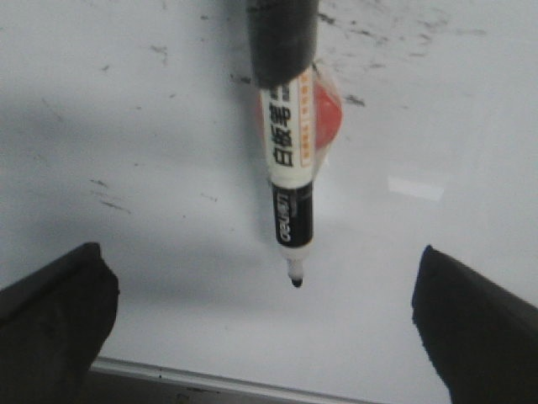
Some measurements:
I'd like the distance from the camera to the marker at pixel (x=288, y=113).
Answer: 11.8 cm
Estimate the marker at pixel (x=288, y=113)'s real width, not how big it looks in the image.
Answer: 1.4 cm
